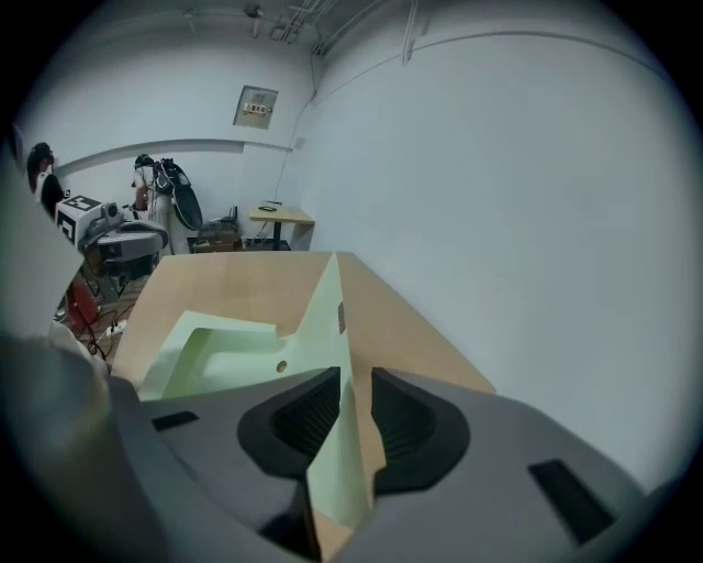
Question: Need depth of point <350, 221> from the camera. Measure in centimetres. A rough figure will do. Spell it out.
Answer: one hundred nine centimetres

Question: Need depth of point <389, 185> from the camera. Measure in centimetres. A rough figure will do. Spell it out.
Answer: seventy-nine centimetres

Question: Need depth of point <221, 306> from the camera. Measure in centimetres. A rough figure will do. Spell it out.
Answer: forty-two centimetres

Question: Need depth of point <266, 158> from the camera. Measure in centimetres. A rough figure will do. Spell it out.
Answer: one hundred seventy-seven centimetres

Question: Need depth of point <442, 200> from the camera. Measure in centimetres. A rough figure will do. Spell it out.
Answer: fifty-eight centimetres

